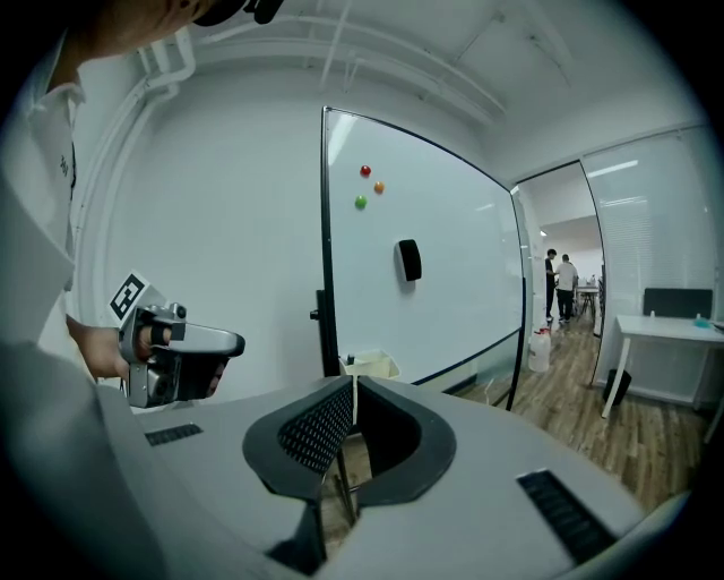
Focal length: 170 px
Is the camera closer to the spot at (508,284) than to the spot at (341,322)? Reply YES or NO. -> NO
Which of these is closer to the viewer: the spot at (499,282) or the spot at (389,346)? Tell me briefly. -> The spot at (389,346), I think.
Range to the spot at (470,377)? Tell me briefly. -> The spot at (470,377) sits about 1463 millimetres away.
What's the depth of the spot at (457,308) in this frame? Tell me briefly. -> 582 millimetres or so.
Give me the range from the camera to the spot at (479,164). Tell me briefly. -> 1588 millimetres from the camera.
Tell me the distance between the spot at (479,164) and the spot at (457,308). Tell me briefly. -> Estimated: 2206 millimetres.
